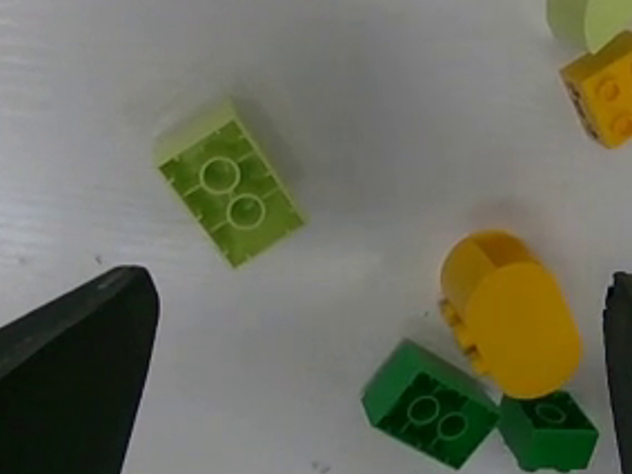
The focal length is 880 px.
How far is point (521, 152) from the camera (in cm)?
34.2
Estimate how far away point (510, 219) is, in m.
0.351
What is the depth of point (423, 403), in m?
0.347
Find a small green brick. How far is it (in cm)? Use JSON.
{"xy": [550, 435], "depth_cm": 35.7}
